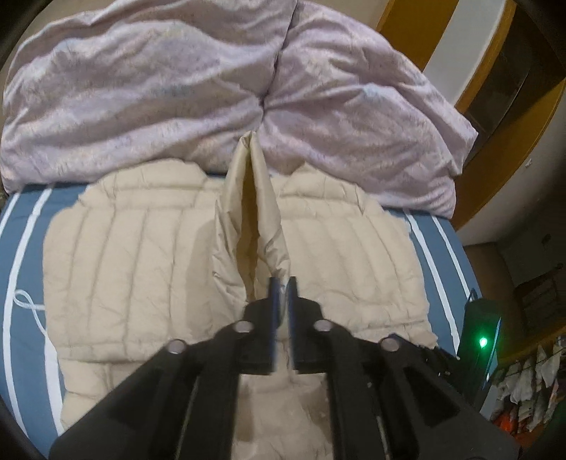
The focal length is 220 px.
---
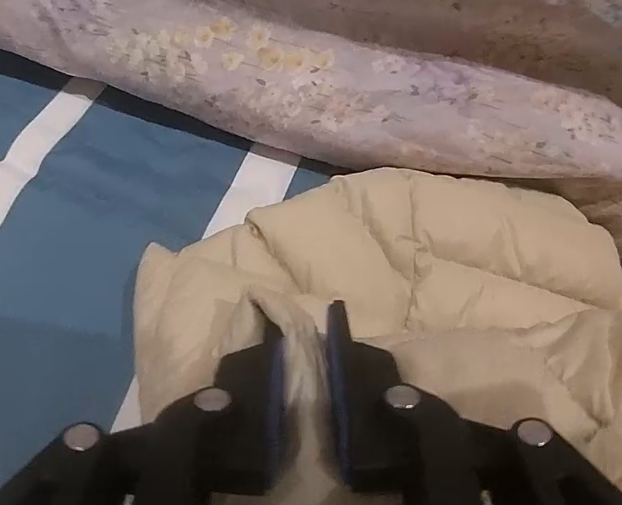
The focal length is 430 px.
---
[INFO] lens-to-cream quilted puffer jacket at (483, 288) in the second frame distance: 7.1 in
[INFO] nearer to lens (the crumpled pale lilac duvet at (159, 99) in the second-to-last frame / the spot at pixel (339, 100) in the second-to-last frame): The crumpled pale lilac duvet at (159, 99) in the second-to-last frame
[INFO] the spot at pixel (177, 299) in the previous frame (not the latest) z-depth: 7.5 in
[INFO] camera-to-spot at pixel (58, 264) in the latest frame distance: 7.0 in
